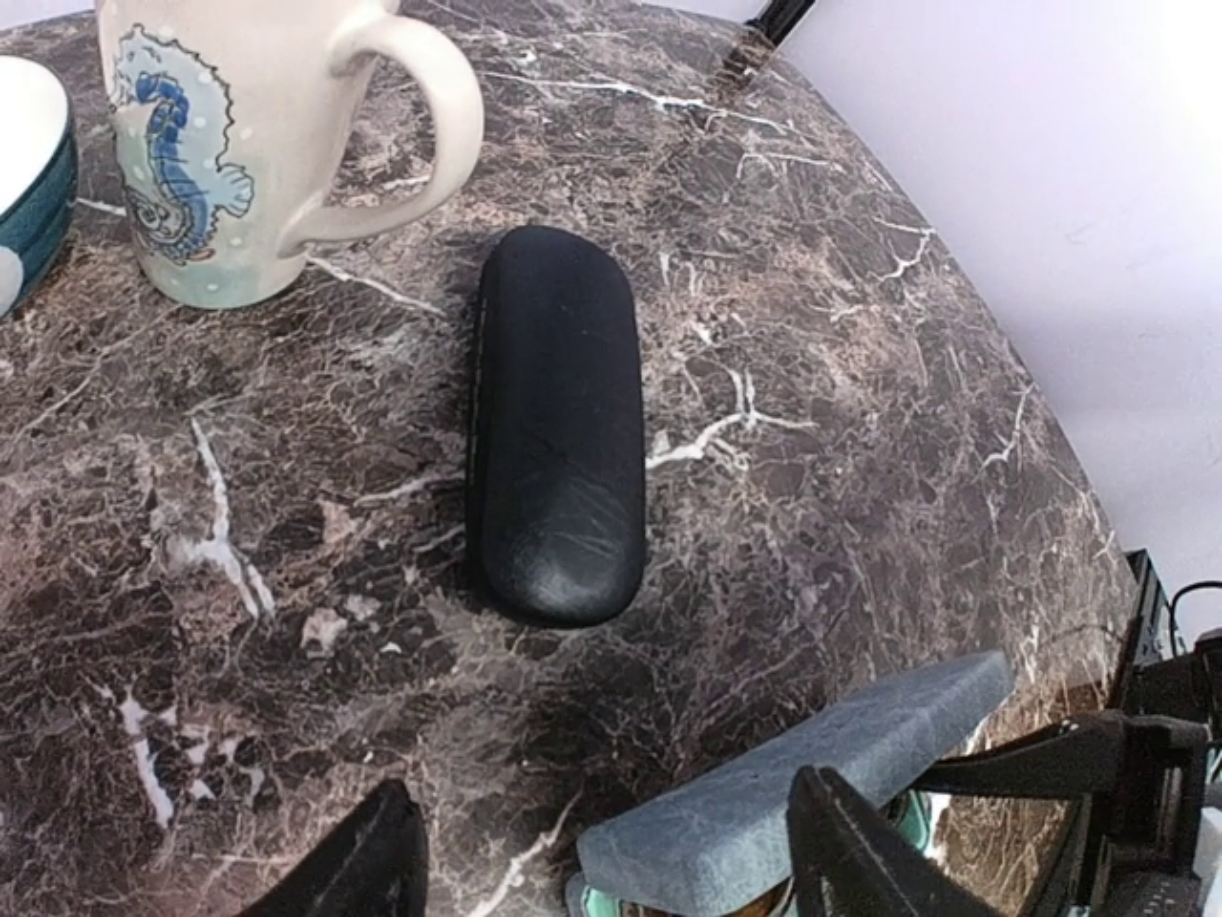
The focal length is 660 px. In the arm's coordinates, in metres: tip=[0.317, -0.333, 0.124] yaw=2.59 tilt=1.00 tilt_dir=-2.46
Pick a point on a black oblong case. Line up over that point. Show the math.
Black oblong case: pixel (558, 411)
Going straight down, the gripper lands at: (441, 794)
Offset right in the image ≈ 0.020 m
Offset up in the image ≈ 0.119 m
Image right, in the arm's axes = (cos(yaw), sin(yaw)) = (cos(2.59), sin(2.59)) = (-0.852, 0.524)
Image up, in the arm's axes = (-sin(yaw), cos(yaw)) = (-0.524, -0.852)
Move = offset right · image right + offset up · image up = 0.020 · (-0.852, 0.524) + 0.119 · (-0.524, -0.852) = (-0.079, -0.091) m
Target = tip + move = (0.317, -0.333) + (-0.079, -0.091) = (0.238, -0.424) m
Distance to move = √((-0.079)² + (-0.091)²) = 0.121 m
Lined up to begin with (within 0.02 m)? 0.121 ≥ 0.02, so no
